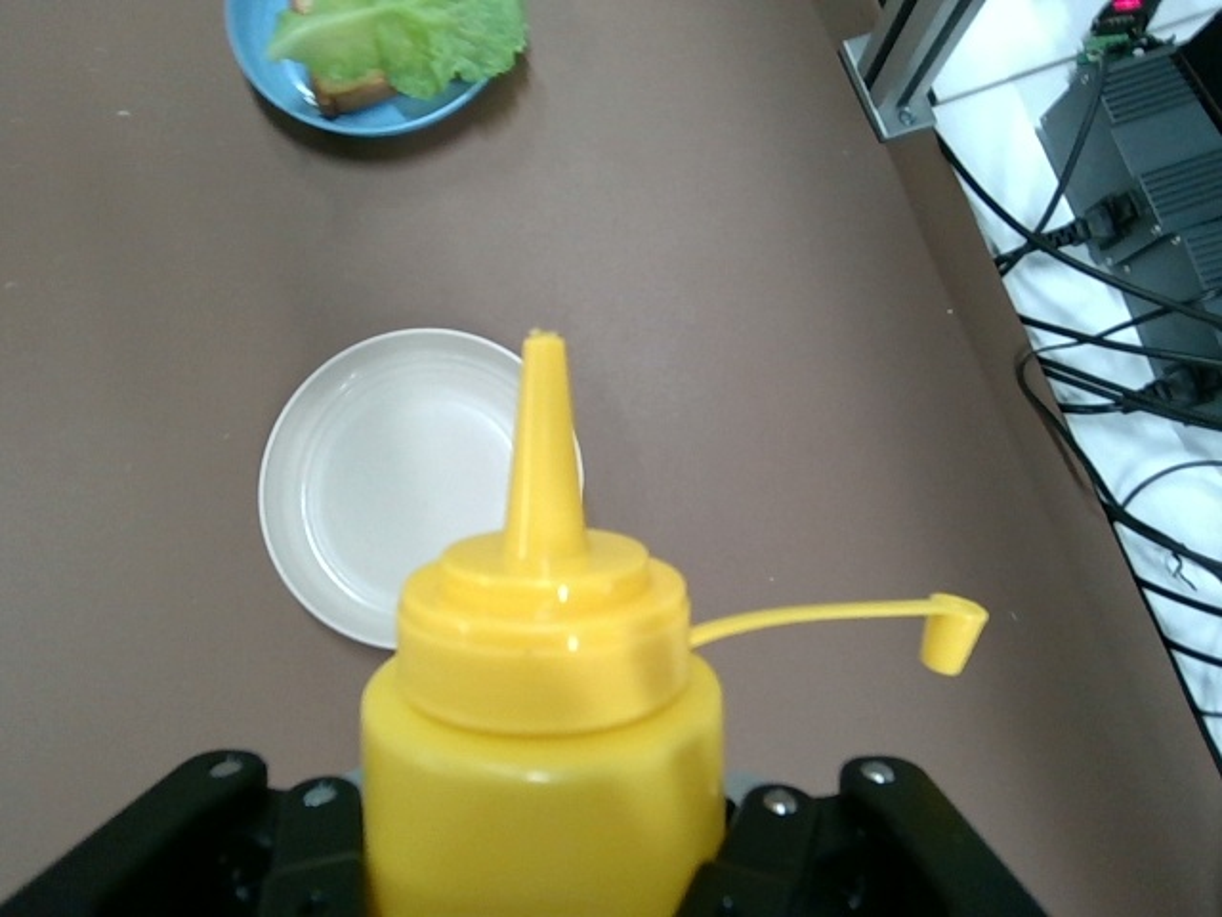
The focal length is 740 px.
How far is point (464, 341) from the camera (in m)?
0.464
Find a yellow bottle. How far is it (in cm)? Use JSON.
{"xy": [541, 717], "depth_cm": 8.7}
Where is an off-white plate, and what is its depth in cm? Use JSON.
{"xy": [388, 457], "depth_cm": 47.1}
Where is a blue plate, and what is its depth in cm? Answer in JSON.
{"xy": [281, 81], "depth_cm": 49.7}
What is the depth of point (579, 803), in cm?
8.4
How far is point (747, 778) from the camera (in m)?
0.448
